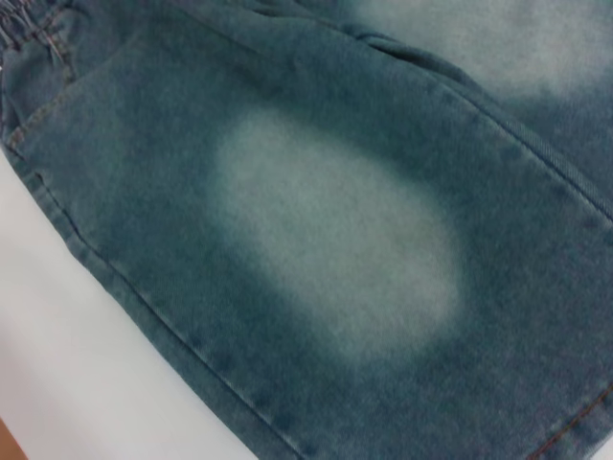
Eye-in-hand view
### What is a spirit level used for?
A spirit level is used to check whether a surface is level or upright.

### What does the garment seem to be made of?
It seems to be made of denim.

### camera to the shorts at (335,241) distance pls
0.323m.

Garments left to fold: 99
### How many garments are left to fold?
There are 99 garments left to fold.

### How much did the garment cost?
I can't tell the price from the photo.

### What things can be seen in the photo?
A denim garment on a white surface

